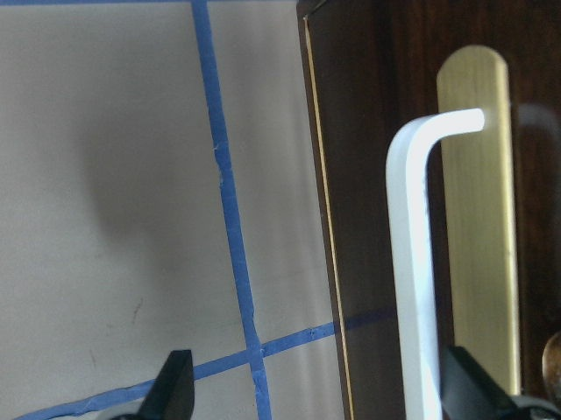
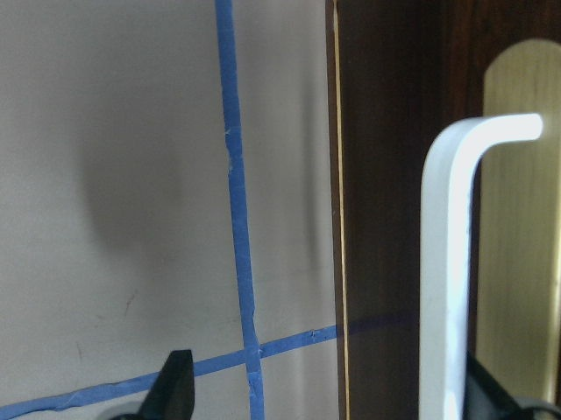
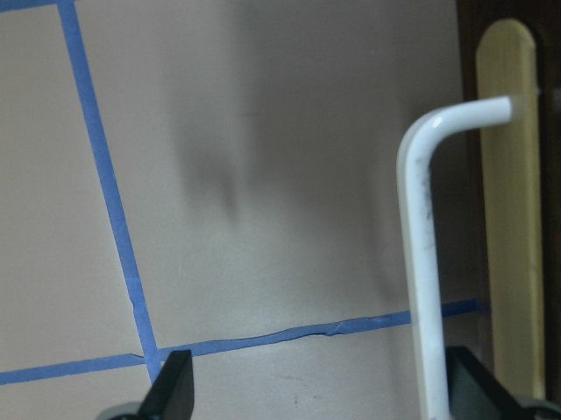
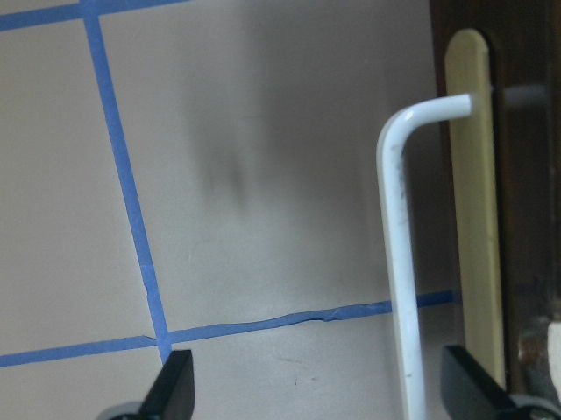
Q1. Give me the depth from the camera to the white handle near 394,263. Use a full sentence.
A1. The white handle near 394,263 sits 14.7 cm from the camera.

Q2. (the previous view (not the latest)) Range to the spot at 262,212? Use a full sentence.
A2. The spot at 262,212 lies at roughly 27.1 cm from the camera.

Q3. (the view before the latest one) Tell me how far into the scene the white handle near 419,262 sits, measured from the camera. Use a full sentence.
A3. From where the picture was taken, the white handle near 419,262 is about 12.1 cm away.

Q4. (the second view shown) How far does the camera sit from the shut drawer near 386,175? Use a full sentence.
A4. The estimated depth of the shut drawer near 386,175 from the camera is 21.2 cm.

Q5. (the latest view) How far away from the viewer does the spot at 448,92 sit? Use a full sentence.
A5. The estimated depth of the spot at 448,92 from the camera is 15.2 cm.

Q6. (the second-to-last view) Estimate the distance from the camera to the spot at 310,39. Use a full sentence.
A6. The spot at 310,39 appears at a camera distance of 25.1 cm.

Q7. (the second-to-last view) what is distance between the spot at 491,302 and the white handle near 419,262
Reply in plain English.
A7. Straight-line distance, the spot at 491,302 to the white handle near 419,262: 5.3 cm.

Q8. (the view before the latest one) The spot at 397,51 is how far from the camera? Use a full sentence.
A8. Relative to the camera, the spot at 397,51 sits at a depth of 25.4 cm.

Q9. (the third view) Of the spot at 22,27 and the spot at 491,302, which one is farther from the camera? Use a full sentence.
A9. Of the spot at 491,302 and the spot at 22,27, the one sitting further away is the spot at 22,27.

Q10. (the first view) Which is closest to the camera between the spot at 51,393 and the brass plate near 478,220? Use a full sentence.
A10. Comparing the spot at 51,393 with the brass plate near 478,220, the nearer to the camera is the brass plate near 478,220.

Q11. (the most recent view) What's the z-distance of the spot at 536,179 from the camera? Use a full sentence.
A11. The spot at 536,179 appears at a camera distance of 11.4 cm.

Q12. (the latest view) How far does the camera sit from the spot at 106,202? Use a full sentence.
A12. The depth of the spot at 106,202 is 29.3 cm.

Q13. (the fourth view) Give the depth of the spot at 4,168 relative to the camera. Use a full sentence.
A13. The picture puts the spot at 4,168 at a depth of 28.7 cm.

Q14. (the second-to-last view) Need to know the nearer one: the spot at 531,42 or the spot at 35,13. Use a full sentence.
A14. Of the spot at 531,42 and the spot at 35,13, the lower depth value goes to the spot at 531,42.

